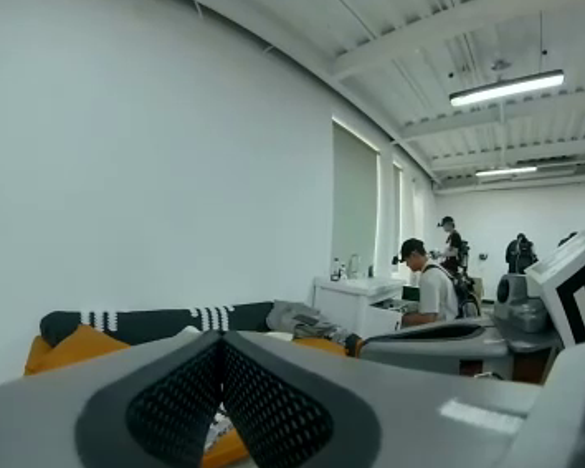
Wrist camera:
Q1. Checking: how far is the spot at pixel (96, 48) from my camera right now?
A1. 83.1 cm.

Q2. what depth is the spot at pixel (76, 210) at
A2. 85.5 cm.

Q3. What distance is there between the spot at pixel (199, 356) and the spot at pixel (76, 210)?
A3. 122.6 cm.

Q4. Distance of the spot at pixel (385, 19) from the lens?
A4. 161.2 cm.

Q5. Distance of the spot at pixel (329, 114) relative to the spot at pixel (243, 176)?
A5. 139.3 cm.

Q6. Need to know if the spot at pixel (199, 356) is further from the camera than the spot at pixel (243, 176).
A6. No.

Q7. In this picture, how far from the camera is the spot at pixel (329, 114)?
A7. 245.4 cm.

